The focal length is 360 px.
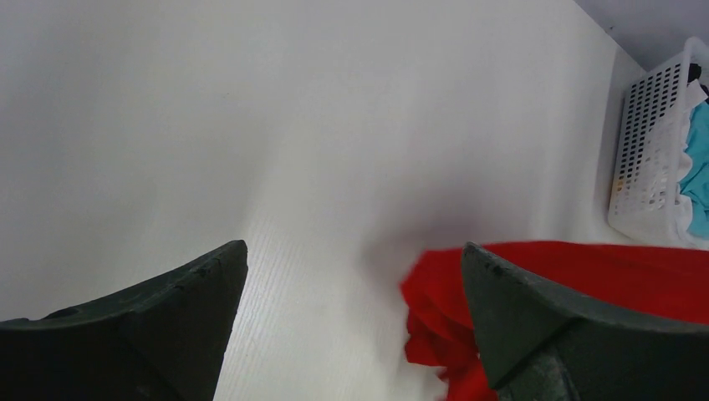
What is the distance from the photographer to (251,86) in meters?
0.354

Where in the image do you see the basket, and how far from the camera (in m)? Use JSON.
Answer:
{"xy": [648, 158], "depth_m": 0.566}

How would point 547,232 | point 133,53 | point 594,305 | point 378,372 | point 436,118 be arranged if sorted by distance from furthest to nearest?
point 547,232 > point 436,118 > point 378,372 > point 133,53 > point 594,305

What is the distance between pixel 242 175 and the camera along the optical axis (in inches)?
13.59

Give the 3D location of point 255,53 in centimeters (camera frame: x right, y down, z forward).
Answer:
(-9.9, -14.5, 35.9)

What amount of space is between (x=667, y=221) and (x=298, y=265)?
529 mm

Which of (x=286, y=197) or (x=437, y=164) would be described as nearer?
(x=286, y=197)

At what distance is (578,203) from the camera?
0.578m

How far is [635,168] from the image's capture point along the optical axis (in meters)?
0.583

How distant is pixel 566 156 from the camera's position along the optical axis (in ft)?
1.878

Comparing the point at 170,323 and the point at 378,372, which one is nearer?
the point at 170,323

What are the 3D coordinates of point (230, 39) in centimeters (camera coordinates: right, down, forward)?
(-12.1, -15.5, 34.9)

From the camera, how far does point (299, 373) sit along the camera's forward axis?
36.0 cm

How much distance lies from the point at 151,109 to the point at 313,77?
0.524ft

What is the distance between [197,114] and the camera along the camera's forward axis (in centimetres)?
33.0

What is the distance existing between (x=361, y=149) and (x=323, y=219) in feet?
0.300

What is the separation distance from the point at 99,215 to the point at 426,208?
332 mm

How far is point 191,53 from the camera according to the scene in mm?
332
